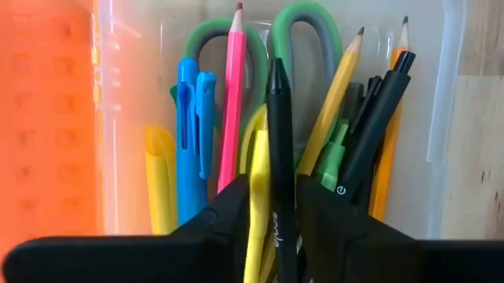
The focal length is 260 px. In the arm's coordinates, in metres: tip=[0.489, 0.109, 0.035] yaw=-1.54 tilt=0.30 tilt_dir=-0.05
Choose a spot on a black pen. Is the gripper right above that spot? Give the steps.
Black pen: at (279, 141)
Where the gripper would land: (277, 188)
Gap right in the picture ≈ 0.000 m
Gap up in the picture ≈ 0.021 m
Picture right, in the arm's axes = (cos(yaw), sin(yaw)) = (cos(-1.54), sin(-1.54)) = (0.031, -1.000)
Picture up, in the arm's axes = (-sin(yaw), cos(yaw)) = (1.000, 0.031)
Move = gap right × picture right + gap up × picture up = 0.000 × (0.031, -1.000) + 0.021 × (1.000, 0.031) = (0.021, 0.001) m
Target = tip + move = (0.489, 0.109) + (0.021, 0.001) = (0.510, 0.110) m
Length of the move = √(0.021² + 0.001²) = 0.021 m
Lined up (within 0.02 m)? 0.021 ≥ 0.02, so no
